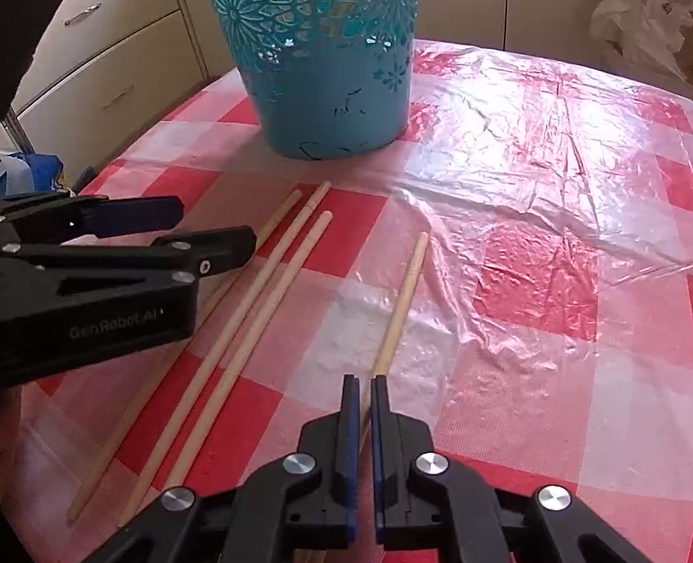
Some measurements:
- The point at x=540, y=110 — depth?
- ~9.5 in
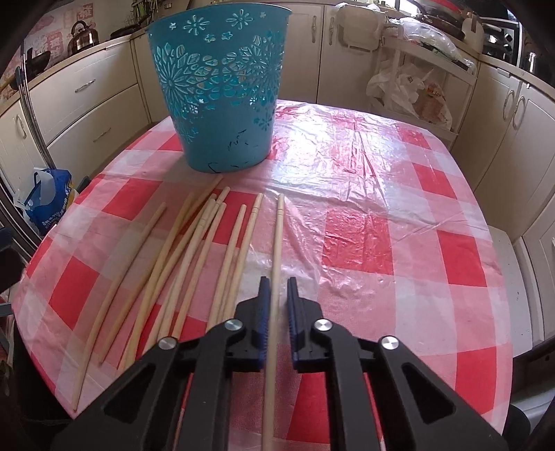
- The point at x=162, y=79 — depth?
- ~4.9 in
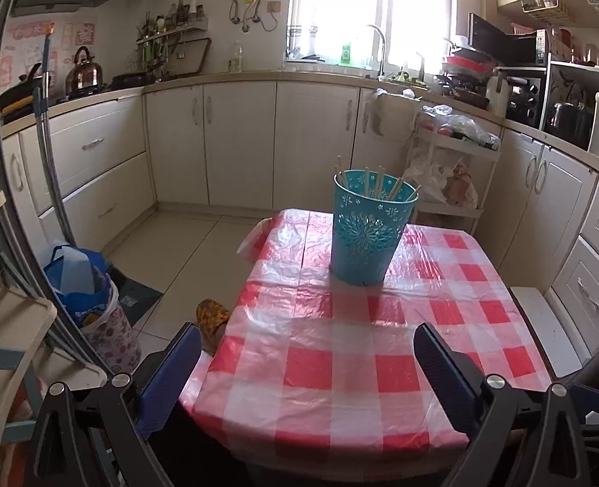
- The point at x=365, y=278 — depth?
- ~16.3 in
